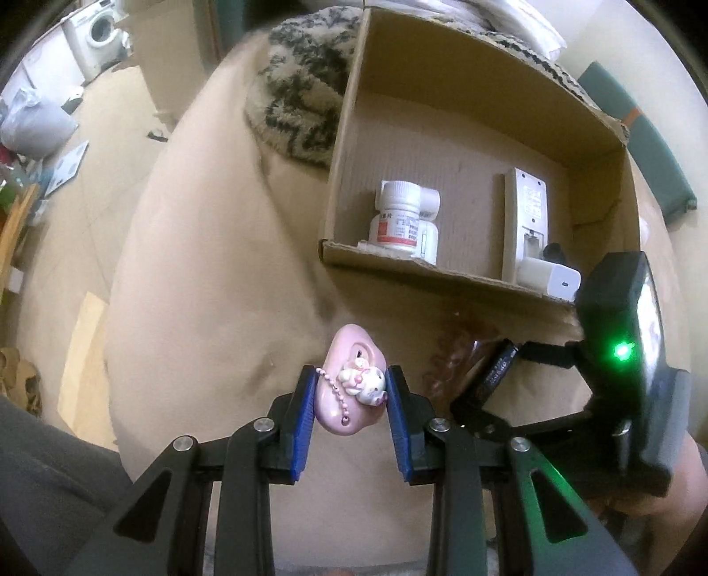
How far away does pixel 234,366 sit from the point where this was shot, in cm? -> It's about 16.9 cm away.
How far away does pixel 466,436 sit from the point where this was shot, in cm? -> It's about 7.0 cm away.
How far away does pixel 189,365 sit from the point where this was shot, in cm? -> It's about 16.3 cm away.
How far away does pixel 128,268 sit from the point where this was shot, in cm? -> It's about 17.1 cm away.
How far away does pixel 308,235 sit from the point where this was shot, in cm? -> It's about 19.9 cm away.
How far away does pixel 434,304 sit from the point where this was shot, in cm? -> It's about 20.3 cm away.
